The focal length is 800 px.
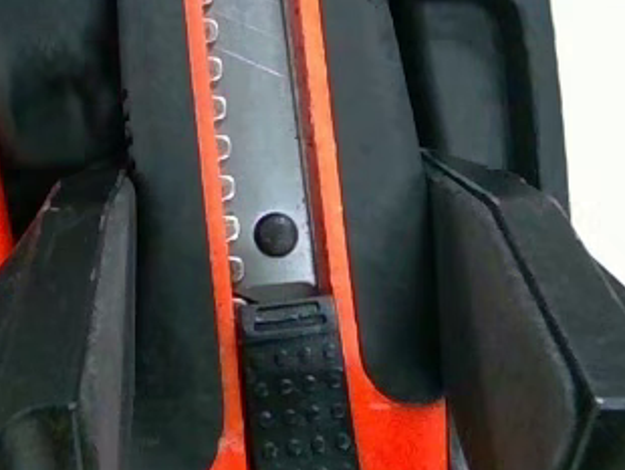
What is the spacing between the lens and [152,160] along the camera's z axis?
0.096 meters

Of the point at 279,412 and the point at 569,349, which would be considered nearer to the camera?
the point at 569,349

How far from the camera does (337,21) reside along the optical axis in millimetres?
99

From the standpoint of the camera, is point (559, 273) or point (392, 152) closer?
point (559, 273)

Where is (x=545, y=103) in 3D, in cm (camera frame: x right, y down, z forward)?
(2.7, -1.5, 9.5)

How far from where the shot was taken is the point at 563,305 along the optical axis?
7.1cm

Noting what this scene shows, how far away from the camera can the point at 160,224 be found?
96 mm

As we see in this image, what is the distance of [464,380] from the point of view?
9.1 cm

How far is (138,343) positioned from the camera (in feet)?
0.313

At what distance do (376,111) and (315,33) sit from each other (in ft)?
0.041

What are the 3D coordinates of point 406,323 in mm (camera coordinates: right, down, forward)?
(11, 10, 99)

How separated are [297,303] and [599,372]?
0.040 metres

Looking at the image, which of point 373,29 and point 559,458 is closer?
point 559,458

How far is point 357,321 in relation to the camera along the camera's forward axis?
0.098 metres

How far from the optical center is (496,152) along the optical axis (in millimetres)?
97

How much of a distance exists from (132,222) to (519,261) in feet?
0.144

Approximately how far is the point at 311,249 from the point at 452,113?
0.079 feet

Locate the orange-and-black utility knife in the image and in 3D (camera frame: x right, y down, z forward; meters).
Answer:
[267, 156], at (-0.006, -0.010, 0.103)
